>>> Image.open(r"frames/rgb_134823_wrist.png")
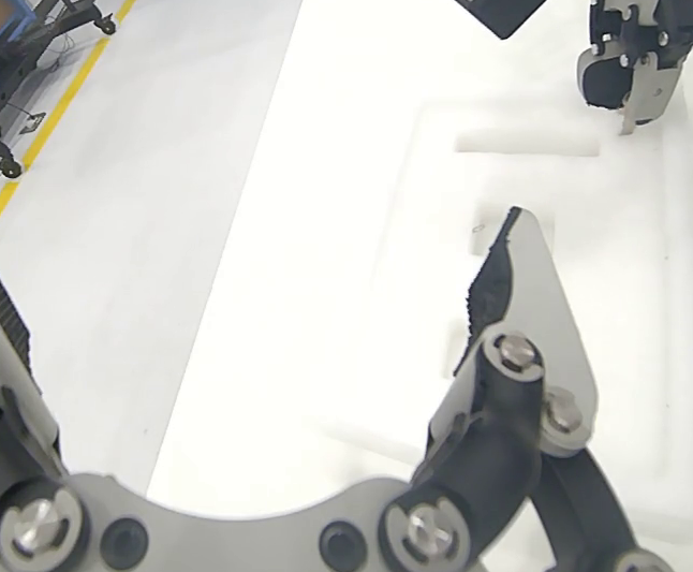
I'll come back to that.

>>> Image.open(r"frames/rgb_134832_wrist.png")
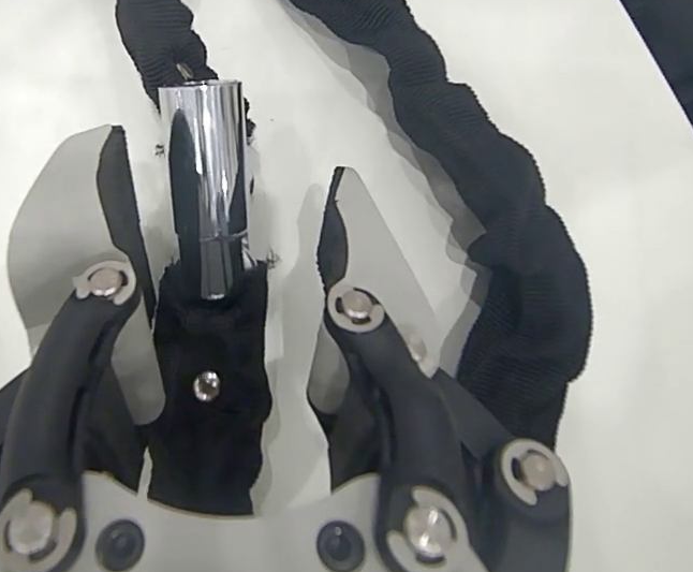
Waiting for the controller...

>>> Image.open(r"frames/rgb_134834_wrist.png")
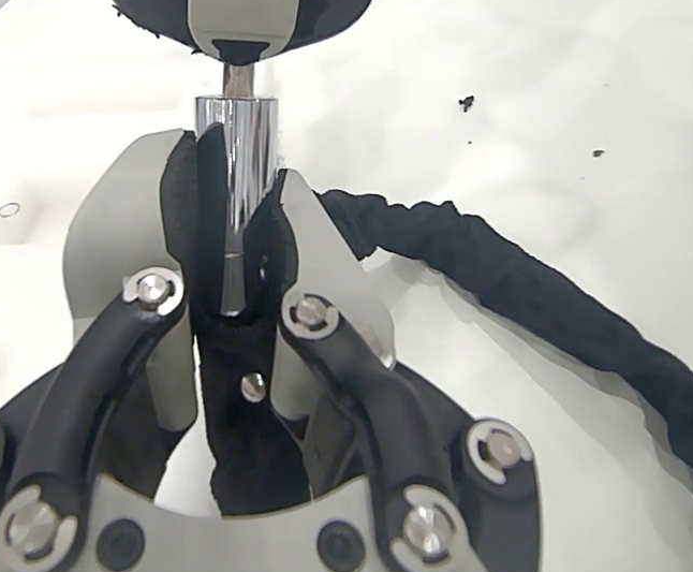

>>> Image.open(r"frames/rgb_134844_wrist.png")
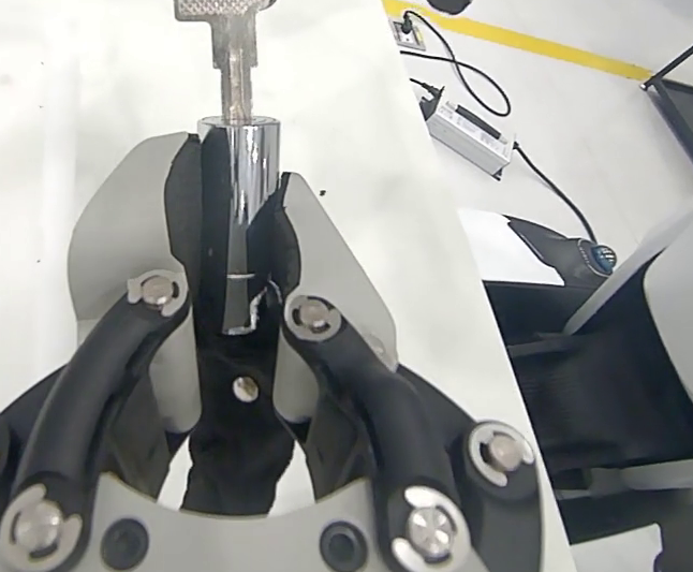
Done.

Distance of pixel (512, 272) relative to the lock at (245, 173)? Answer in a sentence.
The direct distance between the lock at (245, 173) and pixel (512, 272) works out to 73cm.
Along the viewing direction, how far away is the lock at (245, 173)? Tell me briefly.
The depth at the lock at (245, 173) is 10cm.
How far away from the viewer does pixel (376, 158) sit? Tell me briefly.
In camera coordinates, pixel (376, 158) has a depth of 40cm.
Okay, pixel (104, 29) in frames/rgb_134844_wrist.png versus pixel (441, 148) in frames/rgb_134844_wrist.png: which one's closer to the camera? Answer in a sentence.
Weighing pixel (104, 29) in frames/rgb_134844_wrist.png against pixel (441, 148) in frames/rgb_134844_wrist.png for camera distance, the nearer is pixel (104, 29) in frames/rgb_134844_wrist.png.
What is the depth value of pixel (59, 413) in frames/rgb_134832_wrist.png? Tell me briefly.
Pixel (59, 413) in frames/rgb_134832_wrist.png lies at roughly 7cm from the camera.
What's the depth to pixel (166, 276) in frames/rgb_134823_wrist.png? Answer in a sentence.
The distance between the lens and pixel (166, 276) in frames/rgb_134823_wrist.png is 132cm.
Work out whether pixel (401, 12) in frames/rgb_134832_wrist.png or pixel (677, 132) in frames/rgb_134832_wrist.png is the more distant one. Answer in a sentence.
Of pixel (401, 12) in frames/rgb_134832_wrist.png and pixel (677, 132) in frames/rgb_134832_wrist.png, the more distant from the viewpoint is pixel (677, 132) in frames/rgb_134832_wrist.png.
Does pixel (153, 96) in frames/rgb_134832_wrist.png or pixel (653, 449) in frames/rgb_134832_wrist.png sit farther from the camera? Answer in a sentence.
Between pixel (153, 96) in frames/rgb_134832_wrist.png and pixel (653, 449) in frames/rgb_134832_wrist.png, the more distant from the lens is pixel (653, 449) in frames/rgb_134832_wrist.png.
